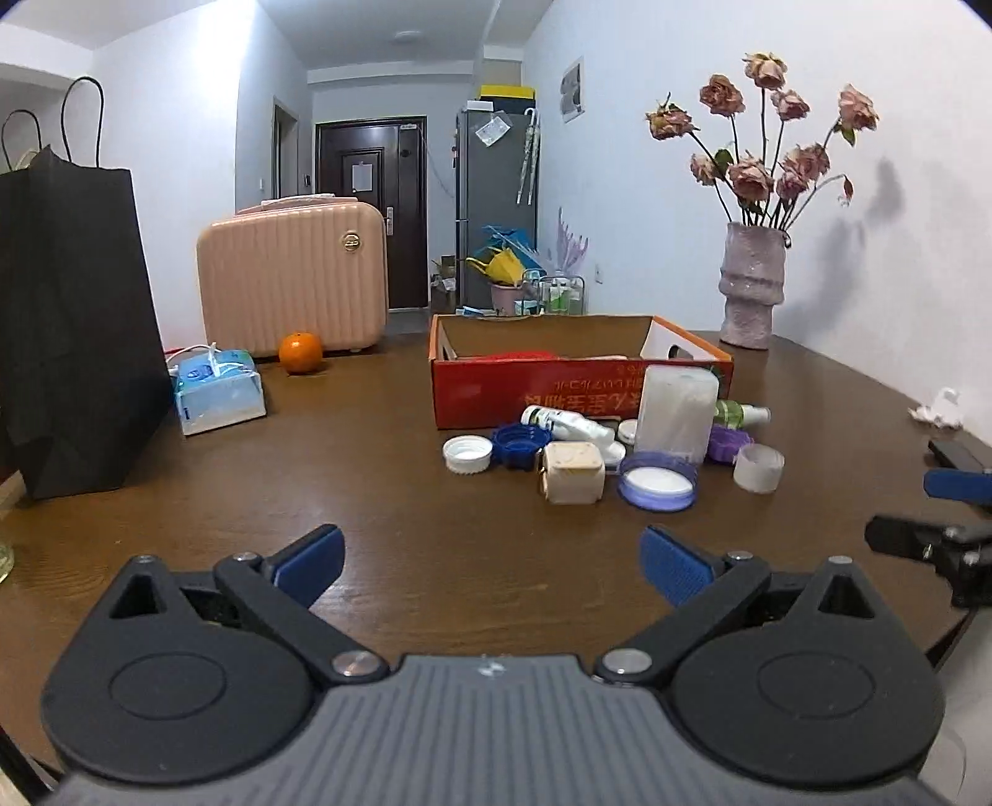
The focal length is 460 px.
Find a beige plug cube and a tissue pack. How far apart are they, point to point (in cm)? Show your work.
Beige plug cube: at (571, 473), depth ≈ 32.5 cm
Tissue pack: at (217, 397), depth ≈ 43.1 cm
Offset across the image ≈ 35.5 cm
Depth offset = 43.1 - 32.5 = 10.6 cm
Distance = sqrt(offset across the image^2 + depth offset^2) = sqrt(35.5^2 + 10.6^2) = 37.0 cm
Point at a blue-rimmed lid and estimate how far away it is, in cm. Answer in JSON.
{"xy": [658, 481], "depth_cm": 35.1}
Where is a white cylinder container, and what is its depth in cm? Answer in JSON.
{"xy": [676, 410], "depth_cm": 35.8}
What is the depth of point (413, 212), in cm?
441.9
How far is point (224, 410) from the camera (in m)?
0.439
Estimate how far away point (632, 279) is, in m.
1.729
